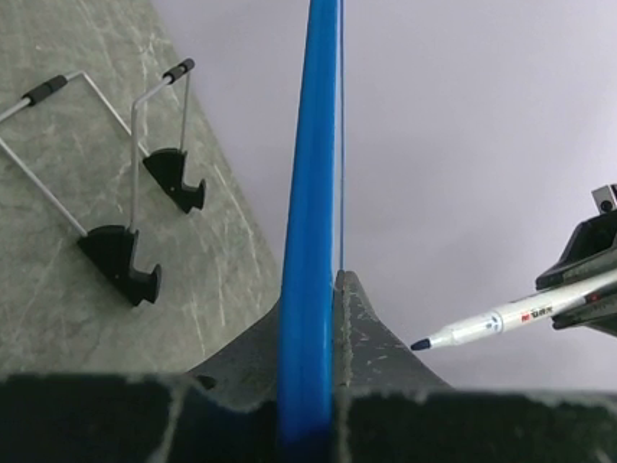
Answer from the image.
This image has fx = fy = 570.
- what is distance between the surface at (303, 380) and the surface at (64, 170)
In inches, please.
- 17.5 in
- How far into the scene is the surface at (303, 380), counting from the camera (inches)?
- 2.7 in
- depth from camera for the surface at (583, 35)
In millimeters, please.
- 655 mm
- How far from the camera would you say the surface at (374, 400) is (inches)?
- 1.3 in
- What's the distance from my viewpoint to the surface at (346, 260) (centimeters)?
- 77.4 cm
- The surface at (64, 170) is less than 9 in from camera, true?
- Nope
